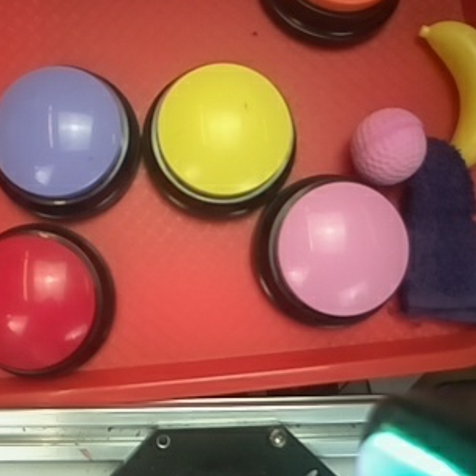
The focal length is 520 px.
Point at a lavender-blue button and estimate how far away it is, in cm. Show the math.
Location: (61, 136)
Edges: (60, 67), (60, 209)
Apparent span = 209 - 67 = 142 px
Real span ~ 7.5 cm
Distance from the camera = focal length * real span / apparent span = 520 * 7.5 / 142 = 27.5 cm
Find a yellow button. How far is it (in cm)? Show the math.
Location: (222, 136)
Edges: (211, 64), (229, 214)
Apparent span = sqrt((229 - 211)**2 + (214 - 64)**2) = 151 px
Real span ~ 7.9 cm
Distance from the camera = focal length * real span / apparent span = 520 * 7.9 / 151 = 27.2 cm
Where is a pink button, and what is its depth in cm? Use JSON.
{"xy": [336, 247], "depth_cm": 26.9}
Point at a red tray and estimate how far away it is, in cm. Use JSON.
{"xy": [172, 355], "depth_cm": 29.9}
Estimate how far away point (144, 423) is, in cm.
28.8
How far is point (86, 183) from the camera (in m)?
0.270
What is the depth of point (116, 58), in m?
0.306
